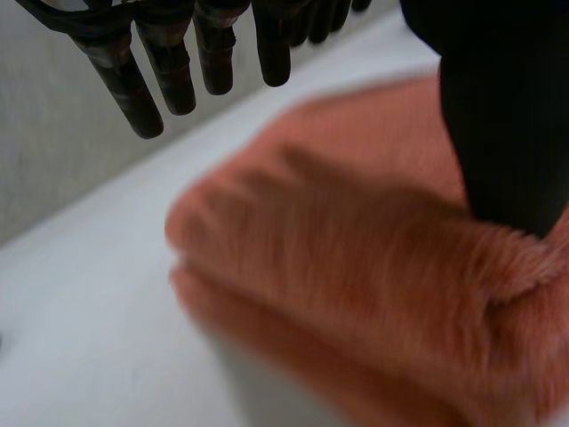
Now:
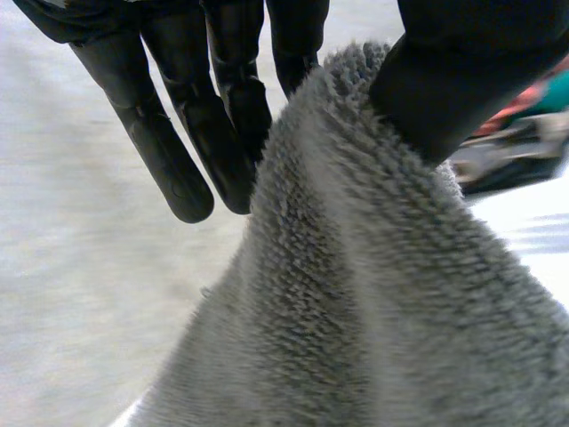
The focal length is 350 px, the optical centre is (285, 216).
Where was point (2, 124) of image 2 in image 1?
out of view
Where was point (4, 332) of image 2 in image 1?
out of view
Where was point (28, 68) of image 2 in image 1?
out of view
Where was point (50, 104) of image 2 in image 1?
out of view
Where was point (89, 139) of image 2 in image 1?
out of view
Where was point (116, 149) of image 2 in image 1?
out of view
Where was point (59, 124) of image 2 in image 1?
out of view
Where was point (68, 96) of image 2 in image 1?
out of view
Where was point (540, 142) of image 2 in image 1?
out of view
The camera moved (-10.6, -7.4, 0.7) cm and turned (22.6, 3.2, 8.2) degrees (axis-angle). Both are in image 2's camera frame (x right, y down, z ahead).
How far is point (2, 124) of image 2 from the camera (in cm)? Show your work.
Match in image 1: out of view, so can't triangulate
Depth by eye ≈ 51.6 cm
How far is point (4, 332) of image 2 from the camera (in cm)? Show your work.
Match in image 1: out of view, so can't triangulate
Depth by eye ≈ 48.4 cm
